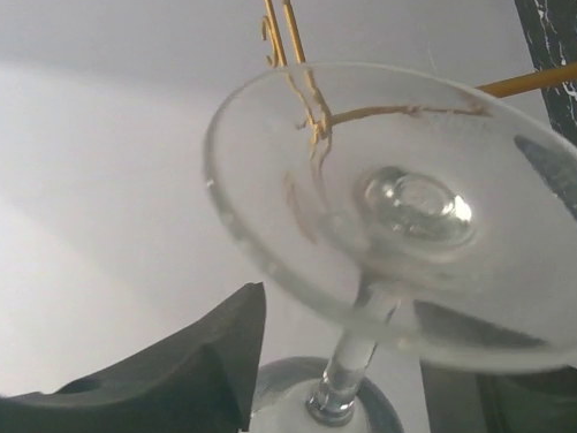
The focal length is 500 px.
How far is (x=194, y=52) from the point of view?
2.335ft

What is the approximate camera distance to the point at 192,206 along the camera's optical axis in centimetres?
69.7

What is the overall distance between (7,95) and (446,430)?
768mm

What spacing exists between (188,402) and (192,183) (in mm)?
637

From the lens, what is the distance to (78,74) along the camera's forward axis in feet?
2.347

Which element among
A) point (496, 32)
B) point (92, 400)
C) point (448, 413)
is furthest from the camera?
point (496, 32)

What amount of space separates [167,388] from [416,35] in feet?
2.350

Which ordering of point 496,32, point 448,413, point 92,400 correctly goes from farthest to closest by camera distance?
point 496,32
point 448,413
point 92,400

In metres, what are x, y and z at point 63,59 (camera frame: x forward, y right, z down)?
(0.717, -0.301, -0.212)

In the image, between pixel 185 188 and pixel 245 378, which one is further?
pixel 185 188

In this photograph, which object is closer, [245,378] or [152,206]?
[245,378]

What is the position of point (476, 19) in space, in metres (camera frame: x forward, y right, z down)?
(0.700, 0.271, -0.286)

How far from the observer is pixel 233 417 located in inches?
4.08

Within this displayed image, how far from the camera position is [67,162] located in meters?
0.708

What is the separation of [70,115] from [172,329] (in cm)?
31.9

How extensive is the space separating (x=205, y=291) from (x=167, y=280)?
0.053 m

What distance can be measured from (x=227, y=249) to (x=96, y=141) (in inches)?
9.02

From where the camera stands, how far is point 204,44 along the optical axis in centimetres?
71.2

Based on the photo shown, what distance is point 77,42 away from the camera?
2.356ft

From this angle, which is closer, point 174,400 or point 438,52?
point 174,400

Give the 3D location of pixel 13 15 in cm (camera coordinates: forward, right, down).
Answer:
(72.3, -36.8, -27.1)

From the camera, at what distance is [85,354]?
0.690 metres

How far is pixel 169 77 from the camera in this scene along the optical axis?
0.710 m
